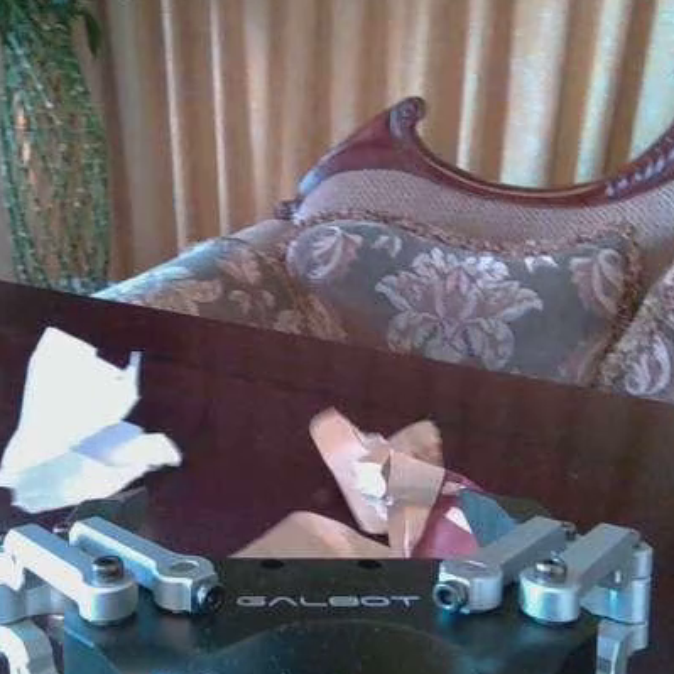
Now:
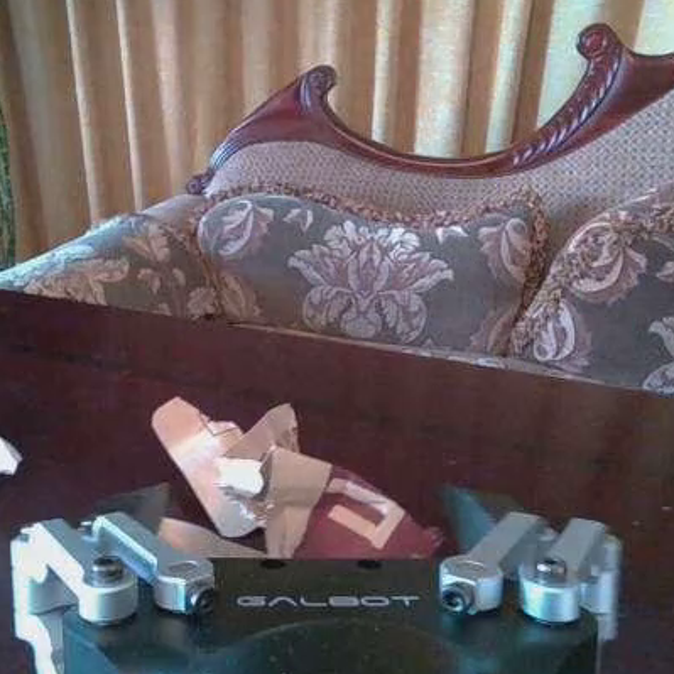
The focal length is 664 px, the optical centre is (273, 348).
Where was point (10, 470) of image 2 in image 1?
[174, 462]
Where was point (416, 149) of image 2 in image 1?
[503, 179]
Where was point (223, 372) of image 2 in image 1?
[350, 386]
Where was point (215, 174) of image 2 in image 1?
[304, 201]
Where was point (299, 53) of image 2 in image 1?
[387, 85]
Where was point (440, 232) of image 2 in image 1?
[529, 261]
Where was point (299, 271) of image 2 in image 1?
[386, 296]
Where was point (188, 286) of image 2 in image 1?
[276, 308]
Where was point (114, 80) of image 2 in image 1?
[206, 109]
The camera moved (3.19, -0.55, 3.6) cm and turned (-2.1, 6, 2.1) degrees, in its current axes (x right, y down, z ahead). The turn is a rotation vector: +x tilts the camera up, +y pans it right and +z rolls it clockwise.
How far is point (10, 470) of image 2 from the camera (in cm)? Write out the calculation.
Same point in image 1: (174, 462)
Lens distortion: small
Without the rotation = (174, 462) rotated by (2.1, -6, -2.1) degrees = (106, 444)
Disparity in x = 106 − 10 = 96 px
Pixels from centre = 106 − 273 = -167 px
Depth = (focal length × move right − pixels from centre × move ahead) / disparity = (664 × 3.19 − (-167) × 3.6) / 96 = (2118.16 − (-601.2)) / 96 = 2719.36 / 96 = 28.3 cm
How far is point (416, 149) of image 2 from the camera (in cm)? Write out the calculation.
Same point in image 1: (503, 179)
Lens distortion: small
Without the rotation = (503, 179) rotated by (2.1, -6, -2.1) degrees = (423, 151)
Disparity in x = 423 − 416 = 7 px, too small to triangulate
Estimated depth ≈ 198.2 cm
